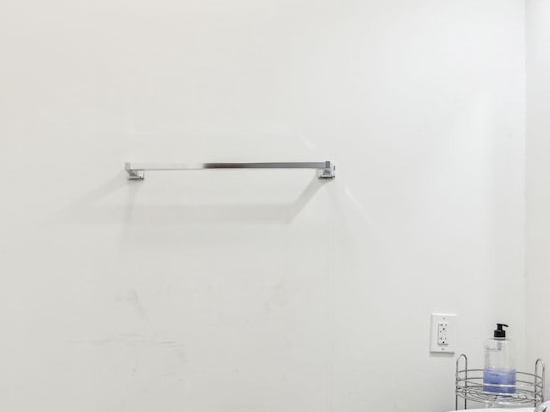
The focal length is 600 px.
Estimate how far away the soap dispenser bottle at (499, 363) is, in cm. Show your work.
Endpoints: (499, 322), (499, 395)
True size: about 18.6 cm
Size in pixels = 395 - 322 = 73 px
Distance = focal length * true size / size in pixels = 600 * 18.6 / 73 = 152.9 cm
